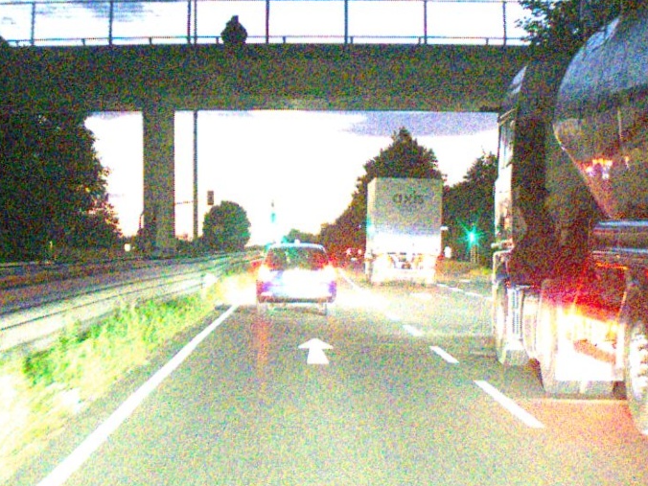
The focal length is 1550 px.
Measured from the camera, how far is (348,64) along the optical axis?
1407 inches

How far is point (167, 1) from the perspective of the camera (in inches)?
1406

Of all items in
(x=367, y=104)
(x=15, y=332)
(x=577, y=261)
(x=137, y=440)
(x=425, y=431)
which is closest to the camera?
(x=137, y=440)

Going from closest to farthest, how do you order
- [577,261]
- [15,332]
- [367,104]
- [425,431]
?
[425,431] → [15,332] → [577,261] → [367,104]

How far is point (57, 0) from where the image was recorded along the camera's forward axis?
35791 mm

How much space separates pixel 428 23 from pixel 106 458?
25.8 meters

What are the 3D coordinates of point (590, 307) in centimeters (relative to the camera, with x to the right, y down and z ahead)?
(236, 54, 1372)

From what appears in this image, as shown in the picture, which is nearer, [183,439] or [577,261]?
[183,439]

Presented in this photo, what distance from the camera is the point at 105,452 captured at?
10.8 m

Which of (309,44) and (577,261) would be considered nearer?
(577,261)

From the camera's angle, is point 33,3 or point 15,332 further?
point 33,3

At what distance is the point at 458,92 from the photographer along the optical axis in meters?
36.6

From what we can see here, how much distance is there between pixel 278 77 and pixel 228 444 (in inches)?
1009

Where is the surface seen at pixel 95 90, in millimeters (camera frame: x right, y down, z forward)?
(-5436, -3469, 36897)

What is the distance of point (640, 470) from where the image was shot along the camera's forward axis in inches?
405

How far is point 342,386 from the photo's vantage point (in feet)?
51.7

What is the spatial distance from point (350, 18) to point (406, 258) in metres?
23.7

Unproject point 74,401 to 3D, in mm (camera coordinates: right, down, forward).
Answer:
(-2163, 1305, 13430)

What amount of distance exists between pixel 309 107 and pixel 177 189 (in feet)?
13.0

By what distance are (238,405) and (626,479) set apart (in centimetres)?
491

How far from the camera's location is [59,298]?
1612 cm

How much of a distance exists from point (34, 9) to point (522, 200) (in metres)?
20.4

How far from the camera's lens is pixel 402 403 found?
1426 cm
